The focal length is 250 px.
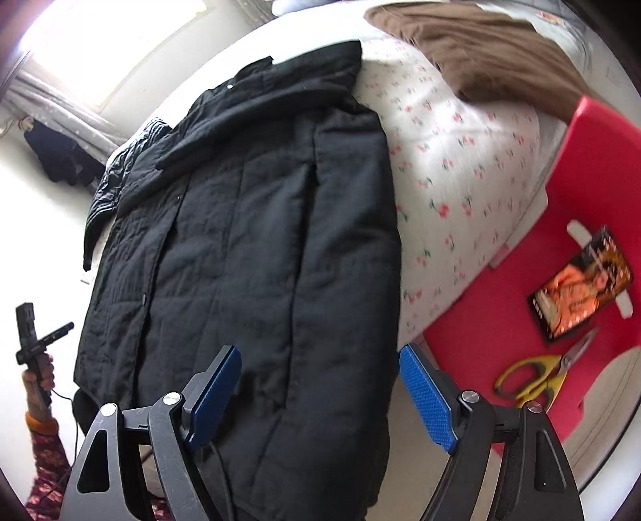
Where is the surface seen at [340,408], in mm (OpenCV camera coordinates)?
(13, 82, 142)

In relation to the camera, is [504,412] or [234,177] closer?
[504,412]

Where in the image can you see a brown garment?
[488, 55]

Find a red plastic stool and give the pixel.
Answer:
(561, 249)

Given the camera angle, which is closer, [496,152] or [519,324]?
[496,152]

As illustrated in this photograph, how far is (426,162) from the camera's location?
0.681 ft

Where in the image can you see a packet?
(580, 289)

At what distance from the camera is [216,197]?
0.301 metres

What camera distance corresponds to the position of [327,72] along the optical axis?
279mm

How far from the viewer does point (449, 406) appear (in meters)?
0.067

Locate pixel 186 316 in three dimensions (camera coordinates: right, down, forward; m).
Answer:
(-0.146, 0.040, 0.242)

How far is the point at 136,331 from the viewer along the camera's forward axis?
0.269 meters

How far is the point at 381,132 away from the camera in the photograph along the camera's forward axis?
0.219m

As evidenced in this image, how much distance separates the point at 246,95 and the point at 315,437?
0.497 metres

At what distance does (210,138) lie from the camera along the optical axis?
0.319 meters

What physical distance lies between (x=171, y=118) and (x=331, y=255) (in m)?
0.906

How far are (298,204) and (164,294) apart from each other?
0.686 ft

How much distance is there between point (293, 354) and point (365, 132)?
22.3 centimetres

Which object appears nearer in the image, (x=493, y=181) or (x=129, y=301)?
(x=493, y=181)

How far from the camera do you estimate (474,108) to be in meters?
0.203
